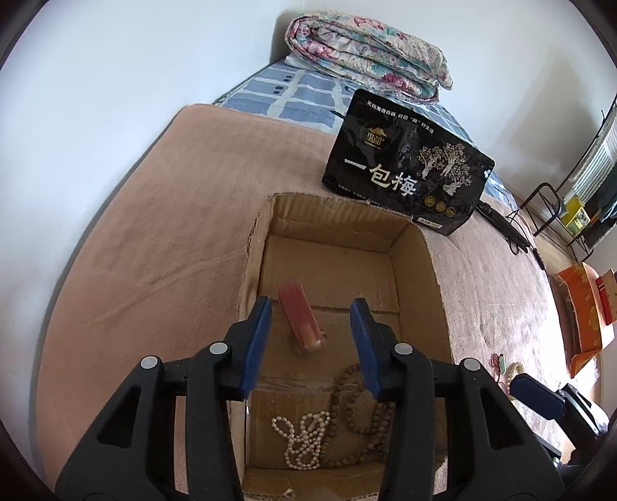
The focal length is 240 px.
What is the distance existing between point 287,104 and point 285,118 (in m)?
0.097

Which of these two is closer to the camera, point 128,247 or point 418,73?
point 128,247

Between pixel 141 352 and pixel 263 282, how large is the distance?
140 mm

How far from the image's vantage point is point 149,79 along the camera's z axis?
0.229 m

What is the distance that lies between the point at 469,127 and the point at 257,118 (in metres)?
1.620

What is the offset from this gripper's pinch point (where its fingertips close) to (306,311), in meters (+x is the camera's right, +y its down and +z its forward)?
(-0.002, 0.025, 0.073)

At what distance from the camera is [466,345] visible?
239 millimetres

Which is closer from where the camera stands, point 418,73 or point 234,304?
point 234,304

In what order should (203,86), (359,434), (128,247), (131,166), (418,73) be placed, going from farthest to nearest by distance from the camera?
(418,73) > (203,86) > (131,166) > (128,247) > (359,434)

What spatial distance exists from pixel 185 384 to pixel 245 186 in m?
0.270

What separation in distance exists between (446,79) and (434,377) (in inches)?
44.17

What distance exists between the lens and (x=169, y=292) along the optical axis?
0.197 meters

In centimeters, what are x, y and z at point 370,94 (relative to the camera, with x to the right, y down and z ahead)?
(7.5, -18.3, 24.4)

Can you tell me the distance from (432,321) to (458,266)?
0.567 feet

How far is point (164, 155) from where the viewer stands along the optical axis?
296mm

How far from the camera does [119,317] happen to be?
16.6 centimetres

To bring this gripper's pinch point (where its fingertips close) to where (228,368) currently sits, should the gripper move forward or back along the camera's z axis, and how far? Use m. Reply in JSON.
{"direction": "back", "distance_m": 0.061}

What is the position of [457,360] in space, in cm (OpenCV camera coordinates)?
(18.1, 14.4, 22.3)

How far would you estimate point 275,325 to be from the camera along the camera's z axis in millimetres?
205

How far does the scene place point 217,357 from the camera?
2.75 inches

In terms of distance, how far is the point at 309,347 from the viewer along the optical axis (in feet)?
0.622

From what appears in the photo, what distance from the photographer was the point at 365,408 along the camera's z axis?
0.174m

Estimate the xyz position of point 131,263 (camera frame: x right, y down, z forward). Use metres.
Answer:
(-0.188, 0.022, 0.199)

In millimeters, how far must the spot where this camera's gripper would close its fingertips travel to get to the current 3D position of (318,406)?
112

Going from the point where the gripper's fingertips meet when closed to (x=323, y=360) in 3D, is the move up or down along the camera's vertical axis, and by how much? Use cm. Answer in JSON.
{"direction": "down", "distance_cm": 7.2}

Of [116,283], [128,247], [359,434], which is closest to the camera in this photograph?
[359,434]

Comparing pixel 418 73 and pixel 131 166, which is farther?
pixel 418 73
